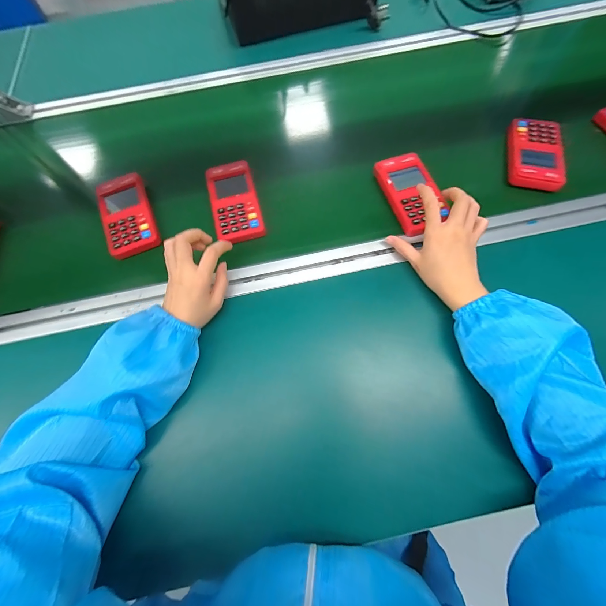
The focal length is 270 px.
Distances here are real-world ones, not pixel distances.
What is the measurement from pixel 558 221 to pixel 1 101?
3.048 feet

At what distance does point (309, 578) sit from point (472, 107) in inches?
34.60

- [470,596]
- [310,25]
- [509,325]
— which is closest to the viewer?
[509,325]

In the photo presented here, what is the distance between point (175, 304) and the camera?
324 millimetres

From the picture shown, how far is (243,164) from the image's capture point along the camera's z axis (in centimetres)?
43.5

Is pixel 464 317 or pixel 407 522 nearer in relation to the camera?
pixel 464 317

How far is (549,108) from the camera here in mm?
646

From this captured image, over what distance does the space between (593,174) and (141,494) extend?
82.8 cm

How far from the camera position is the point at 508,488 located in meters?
0.301

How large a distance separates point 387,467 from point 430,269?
287 millimetres

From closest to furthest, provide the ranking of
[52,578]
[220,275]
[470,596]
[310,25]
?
[52,578]
[220,275]
[470,596]
[310,25]

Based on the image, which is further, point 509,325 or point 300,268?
point 300,268

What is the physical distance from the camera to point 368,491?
1.277 ft

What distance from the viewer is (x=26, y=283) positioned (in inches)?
17.07

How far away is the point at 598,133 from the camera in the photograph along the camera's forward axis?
1.500ft

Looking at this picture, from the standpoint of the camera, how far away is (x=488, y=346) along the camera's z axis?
11.46 inches

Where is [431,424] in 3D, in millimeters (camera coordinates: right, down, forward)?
(176, 166, 373)

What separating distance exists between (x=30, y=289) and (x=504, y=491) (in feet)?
2.334

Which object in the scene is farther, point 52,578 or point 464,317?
point 464,317

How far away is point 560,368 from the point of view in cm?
27.3

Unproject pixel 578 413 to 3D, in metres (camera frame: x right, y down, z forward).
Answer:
(0.260, 0.104, 0.258)

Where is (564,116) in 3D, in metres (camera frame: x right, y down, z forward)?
(0.641, -0.458, 0.670)

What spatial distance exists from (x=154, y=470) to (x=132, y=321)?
6.70 inches
